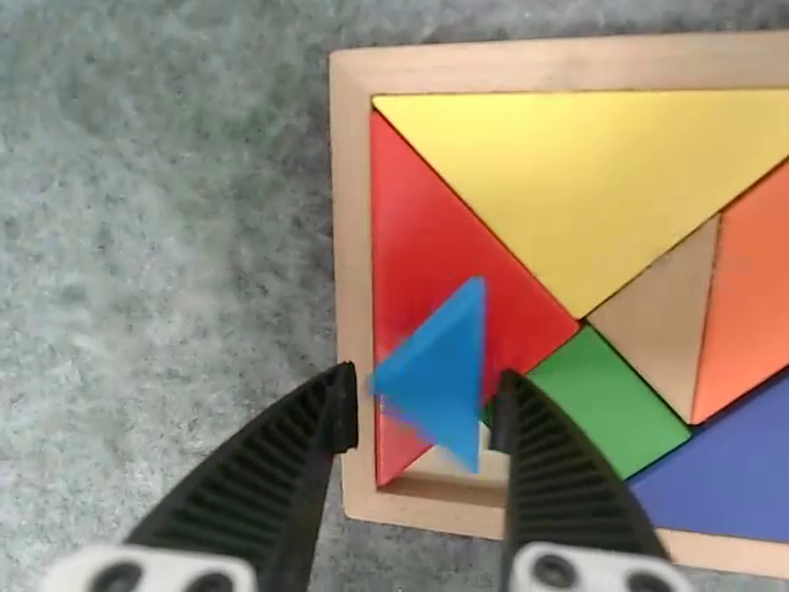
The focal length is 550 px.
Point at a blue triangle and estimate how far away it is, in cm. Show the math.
Location: (445, 366)
Edges: (375, 369), (483, 375)
Size in pixels = √((483 − 375)² + (375 − 369)²) = 108 px
True size ≈ 2.8 cm
Depth = focal length × true size ÷ size in pixels = 550 × 2.8 ÷ 108 = 14.3 cm
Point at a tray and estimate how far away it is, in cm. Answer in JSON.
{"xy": [350, 221], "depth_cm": 13.9}
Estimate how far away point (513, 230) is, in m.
0.132
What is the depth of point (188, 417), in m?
0.177
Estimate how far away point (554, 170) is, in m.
0.126
